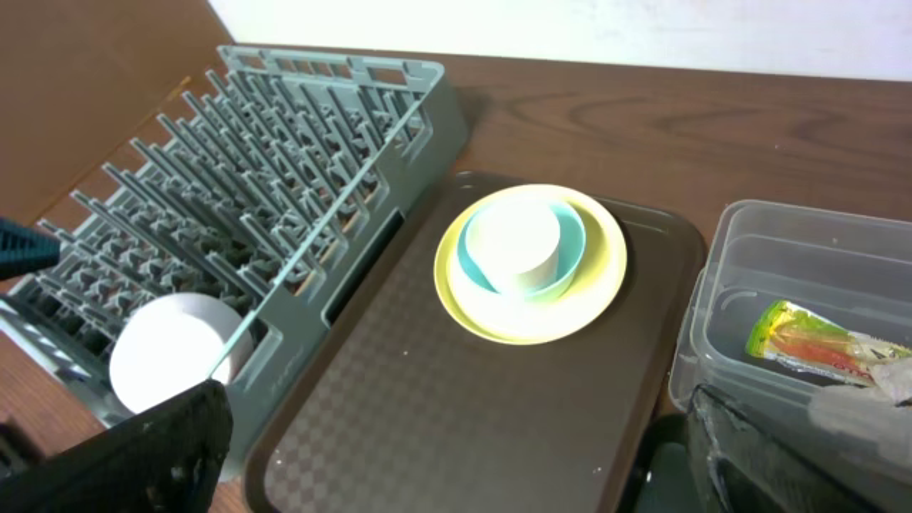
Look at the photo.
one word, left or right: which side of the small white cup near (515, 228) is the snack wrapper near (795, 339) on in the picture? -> right
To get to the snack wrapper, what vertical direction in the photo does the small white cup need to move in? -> down
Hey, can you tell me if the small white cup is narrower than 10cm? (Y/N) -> Y
